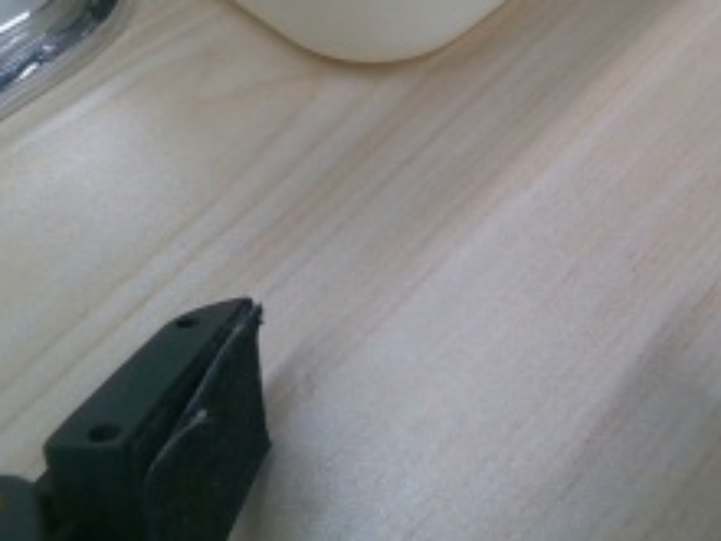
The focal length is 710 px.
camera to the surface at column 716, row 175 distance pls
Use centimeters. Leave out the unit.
12.5
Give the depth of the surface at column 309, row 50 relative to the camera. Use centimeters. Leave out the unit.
14.9
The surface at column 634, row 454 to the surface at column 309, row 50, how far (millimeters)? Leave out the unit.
100
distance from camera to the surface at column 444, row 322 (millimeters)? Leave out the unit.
114
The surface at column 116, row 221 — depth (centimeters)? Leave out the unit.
13.0
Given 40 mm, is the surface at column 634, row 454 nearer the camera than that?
No.
